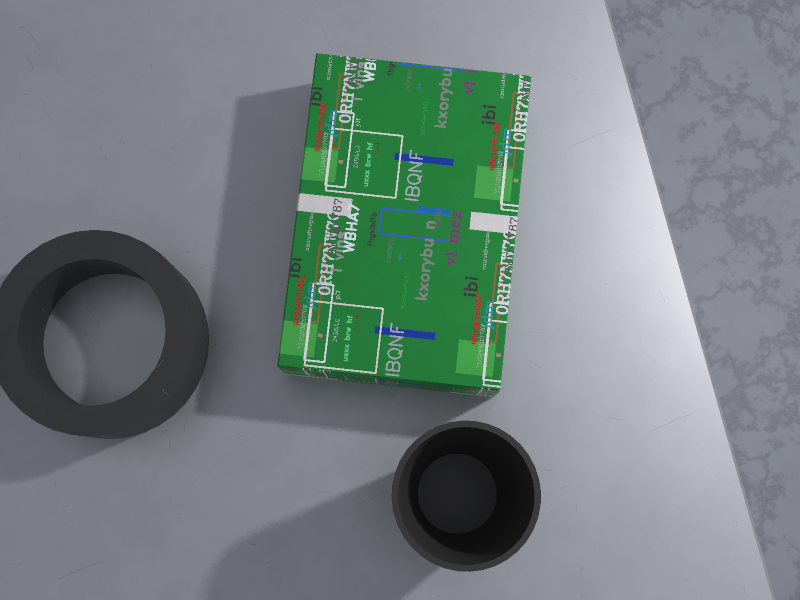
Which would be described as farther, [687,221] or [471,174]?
[687,221]

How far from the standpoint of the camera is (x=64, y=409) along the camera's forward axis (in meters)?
0.654

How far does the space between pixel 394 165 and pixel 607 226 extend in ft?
0.428

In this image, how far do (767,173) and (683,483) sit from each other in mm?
958

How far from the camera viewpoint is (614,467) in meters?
0.697

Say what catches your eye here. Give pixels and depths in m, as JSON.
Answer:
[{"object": "box", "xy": [405, 225], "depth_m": 0.665}]

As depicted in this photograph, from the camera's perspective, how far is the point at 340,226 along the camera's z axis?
665 millimetres

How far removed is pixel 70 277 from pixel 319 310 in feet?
0.464

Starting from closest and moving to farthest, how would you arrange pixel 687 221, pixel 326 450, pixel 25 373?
pixel 25 373, pixel 326 450, pixel 687 221

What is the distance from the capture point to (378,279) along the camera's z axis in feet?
2.168

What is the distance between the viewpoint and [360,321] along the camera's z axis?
0.658 m

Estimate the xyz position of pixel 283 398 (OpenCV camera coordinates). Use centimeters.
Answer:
(-6.4, 5.4, 70.2)

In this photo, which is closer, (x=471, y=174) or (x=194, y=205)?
(x=471, y=174)

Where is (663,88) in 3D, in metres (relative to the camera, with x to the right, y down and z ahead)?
(0.326, -0.262, 1.585)

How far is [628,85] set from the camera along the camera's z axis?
0.727m

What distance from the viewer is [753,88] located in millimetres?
1585

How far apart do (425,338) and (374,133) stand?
4.38 inches

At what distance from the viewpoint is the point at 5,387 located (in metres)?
0.655
